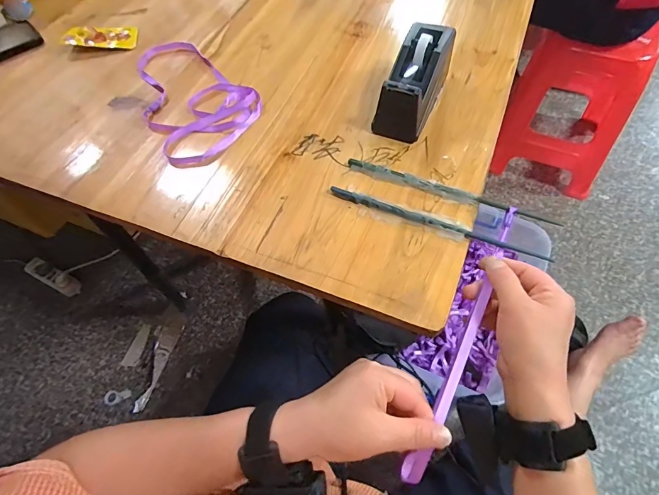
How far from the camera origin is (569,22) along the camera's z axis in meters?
0.967

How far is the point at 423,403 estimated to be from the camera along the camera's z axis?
1.097 feet

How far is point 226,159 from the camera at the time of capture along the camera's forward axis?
485 mm

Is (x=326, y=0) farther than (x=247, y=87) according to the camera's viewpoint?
Yes

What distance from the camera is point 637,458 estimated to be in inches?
36.39

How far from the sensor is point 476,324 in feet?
1.208

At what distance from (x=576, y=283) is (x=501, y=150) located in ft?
1.576

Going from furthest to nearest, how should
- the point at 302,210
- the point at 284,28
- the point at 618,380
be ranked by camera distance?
the point at 618,380 > the point at 284,28 > the point at 302,210

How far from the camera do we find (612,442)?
94.2 cm

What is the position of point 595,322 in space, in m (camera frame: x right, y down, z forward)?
(0.752, 0.210, 1.108)

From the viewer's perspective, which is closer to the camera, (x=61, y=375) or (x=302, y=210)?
(x=302, y=210)

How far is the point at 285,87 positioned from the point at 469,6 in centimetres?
35.4

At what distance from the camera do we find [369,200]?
433 mm

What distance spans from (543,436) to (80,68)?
77.2 cm

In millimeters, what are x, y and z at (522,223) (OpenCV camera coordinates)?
(478, -59, 968)

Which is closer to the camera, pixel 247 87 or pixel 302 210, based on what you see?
pixel 302 210

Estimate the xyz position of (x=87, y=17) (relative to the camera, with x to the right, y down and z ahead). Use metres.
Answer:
(-0.420, -0.398, 0.685)

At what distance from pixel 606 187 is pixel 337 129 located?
1.263 metres

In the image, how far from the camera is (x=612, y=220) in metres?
1.273

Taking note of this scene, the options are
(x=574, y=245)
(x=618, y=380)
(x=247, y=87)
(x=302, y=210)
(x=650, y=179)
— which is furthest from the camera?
(x=650, y=179)

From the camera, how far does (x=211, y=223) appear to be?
1.438 feet

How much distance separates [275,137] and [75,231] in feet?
3.151

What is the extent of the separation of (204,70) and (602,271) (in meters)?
1.228
